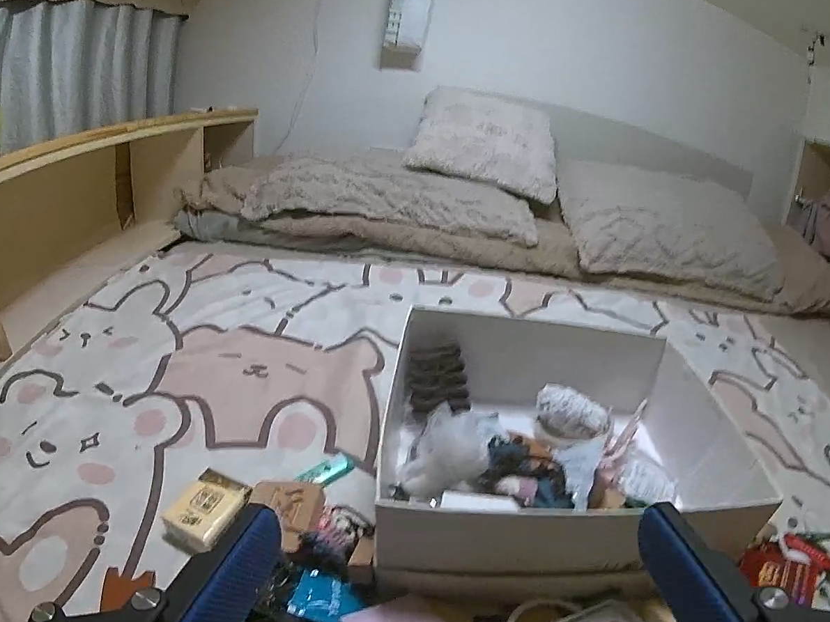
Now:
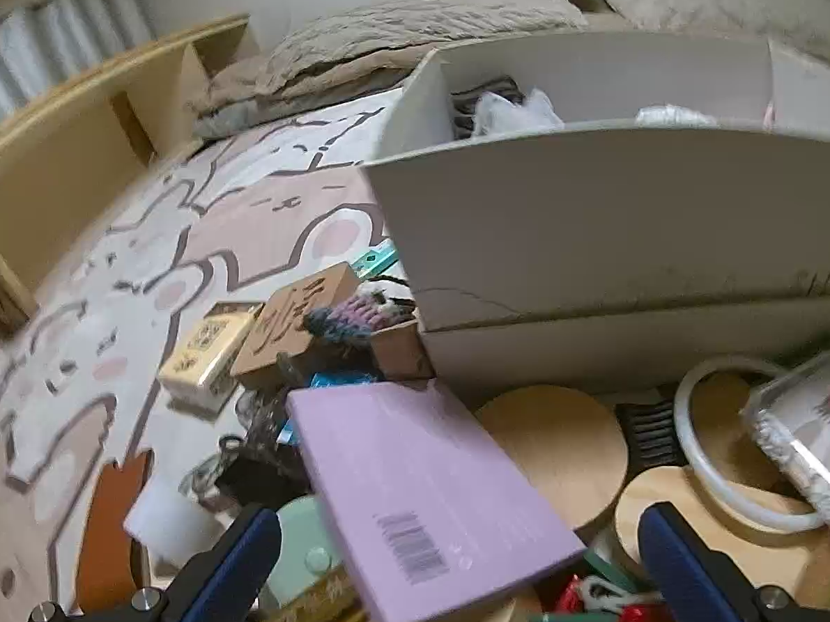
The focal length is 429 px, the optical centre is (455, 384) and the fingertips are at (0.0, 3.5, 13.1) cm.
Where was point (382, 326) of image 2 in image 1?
[347, 551]
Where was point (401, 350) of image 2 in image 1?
[362, 573]
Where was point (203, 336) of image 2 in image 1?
[203, 500]
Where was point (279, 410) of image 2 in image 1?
[281, 589]
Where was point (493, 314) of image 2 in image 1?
[415, 566]
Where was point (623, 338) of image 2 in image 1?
[485, 585]
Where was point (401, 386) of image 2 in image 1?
[357, 589]
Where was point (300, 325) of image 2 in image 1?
[289, 529]
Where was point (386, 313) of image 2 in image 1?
[349, 541]
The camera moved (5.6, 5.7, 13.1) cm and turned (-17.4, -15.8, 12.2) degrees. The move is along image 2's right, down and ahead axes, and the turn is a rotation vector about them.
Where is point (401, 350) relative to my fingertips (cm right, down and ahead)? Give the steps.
In image 1: (362, 573)
Lens distortion: large, but it has little effect on this depth
Without the rotation = (362, 573) rotated by (17.4, 15.8, -12.2) degrees = (509, 433)
Shift in x = 509 - 401 = 108 px
Pixels from centre = 509 - 455 = 54 px
Depth = (focal length * move right - pixels from centre * move ahead) / shift = (429 * 5.6 - 54 * 13.1) / 108 = (2402.4 - 707.4) / 108 = 1695 / 108 = 15.7 cm
Right of the camera = (x - centre x) * depth / focal length = (401 - 455) * 15.7 / 429 = -2.0 cm
Down from the camera = (y - centre y) * depth / focal length = (350 - 384) * 15.7 / 429 = -1.2 cm
From the fingertips = (right, down, depth) - fingertips = (-2.0, -1.2, 15.7) - (0.0, 3.5, 13.1) = (-2.0, -4.7, 2.6) cm
Is that point where the fingertips would close? no
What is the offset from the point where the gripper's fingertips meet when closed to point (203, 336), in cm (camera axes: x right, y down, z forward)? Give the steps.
In image 1: (203, 500)
Lens distortion: large, but it has little effect on this depth
Without the rotation = (203, 500) rotated by (17.4, 15.8, -12.2) degrees = (362, 394)
Shift in x = 362 - 203 = 159 px
Pixels from centre = 362 - 455 = -93 px
Depth = (focal length * move right - pixels from centre * move ahead) / shift = (429 * 5.6 - (-93) * 13.1) / 159 = (2402.4 - (-1218.3)) / 159 = 3620.7 / 159 = 22.8 cm
Right of the camera ≈ -15.4 cm
Down from the camera ≈ -2.9 cm
From the fingertips = (right, down, depth) - fingertips = (-15.4, -2.9, 22.8) - (0.0, 3.5, 13.1) = (-15.4, -6.4, 9.7) cm
Is that point where the fingertips would close? no
